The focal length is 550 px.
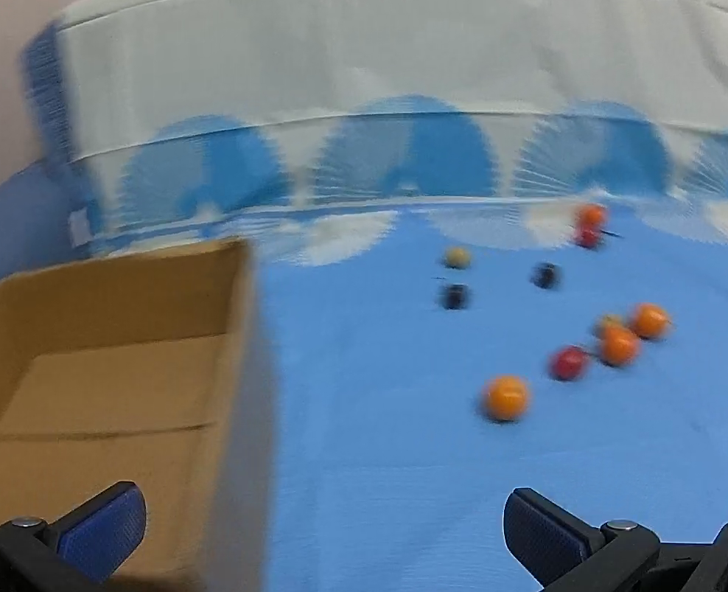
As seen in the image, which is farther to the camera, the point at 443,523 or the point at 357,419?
the point at 357,419

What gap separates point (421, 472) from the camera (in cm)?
41.9

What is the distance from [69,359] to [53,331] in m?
0.037

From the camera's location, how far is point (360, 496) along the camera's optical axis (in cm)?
40.5

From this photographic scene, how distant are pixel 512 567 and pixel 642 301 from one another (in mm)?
377

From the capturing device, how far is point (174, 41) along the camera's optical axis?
713mm

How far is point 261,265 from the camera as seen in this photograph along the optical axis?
0.722 meters

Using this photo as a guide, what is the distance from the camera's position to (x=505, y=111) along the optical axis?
761 millimetres

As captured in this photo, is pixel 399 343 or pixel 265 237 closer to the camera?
pixel 399 343

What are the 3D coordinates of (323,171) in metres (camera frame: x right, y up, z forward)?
(-0.056, 0.182, 0.788)

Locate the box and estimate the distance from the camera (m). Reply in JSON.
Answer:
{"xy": [93, 382], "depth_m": 0.499}

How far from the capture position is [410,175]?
794mm

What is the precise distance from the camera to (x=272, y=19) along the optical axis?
2.328 feet

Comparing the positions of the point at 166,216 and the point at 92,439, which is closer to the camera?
the point at 92,439

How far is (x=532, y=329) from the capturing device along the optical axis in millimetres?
561

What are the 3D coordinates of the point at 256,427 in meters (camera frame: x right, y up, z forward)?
(-0.078, -0.095, 0.390)

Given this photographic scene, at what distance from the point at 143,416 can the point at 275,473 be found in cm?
13.4

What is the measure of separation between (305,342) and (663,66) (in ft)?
2.274
